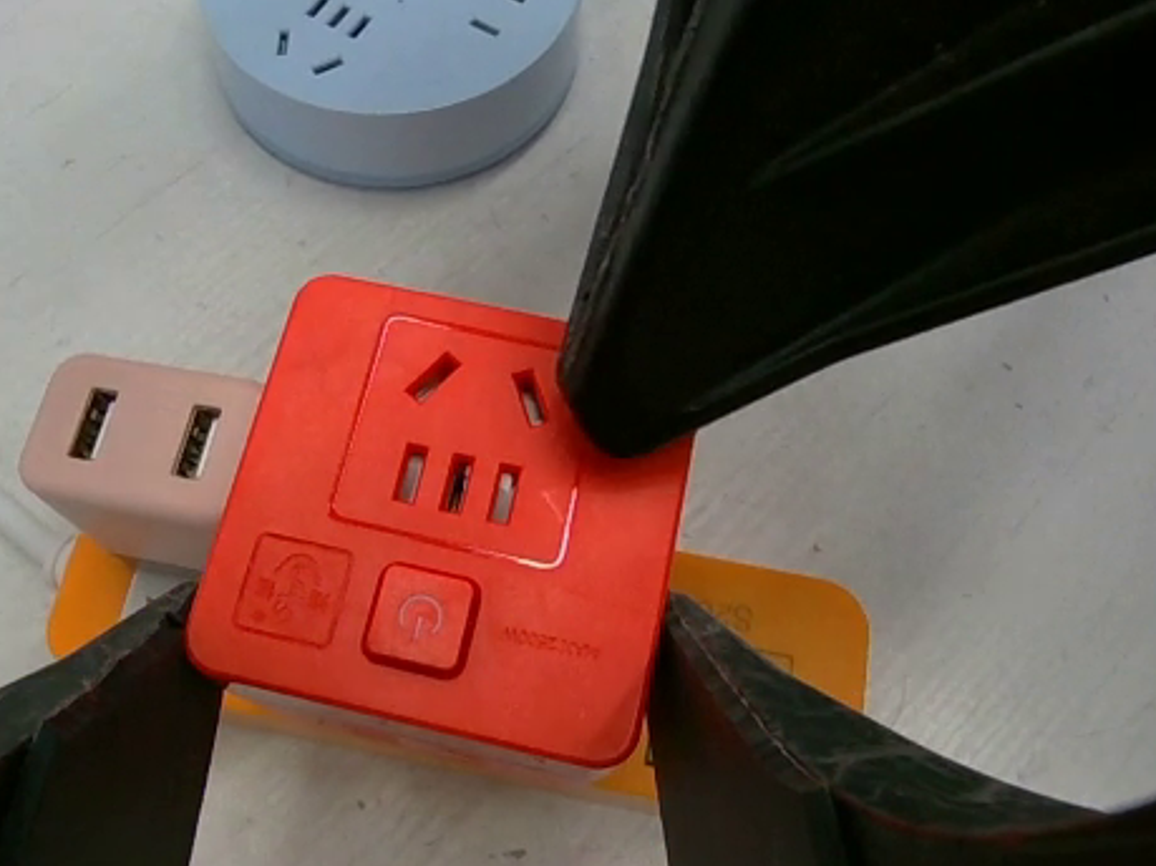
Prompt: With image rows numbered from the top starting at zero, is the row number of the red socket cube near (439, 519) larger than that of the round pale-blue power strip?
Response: Yes.

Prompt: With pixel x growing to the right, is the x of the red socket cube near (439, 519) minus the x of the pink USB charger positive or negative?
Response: Positive.

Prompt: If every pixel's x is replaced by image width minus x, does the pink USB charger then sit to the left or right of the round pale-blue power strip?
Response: Right.

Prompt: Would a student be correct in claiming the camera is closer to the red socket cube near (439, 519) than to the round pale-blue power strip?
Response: Yes.

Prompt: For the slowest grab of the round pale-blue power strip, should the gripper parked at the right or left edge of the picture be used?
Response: Right.

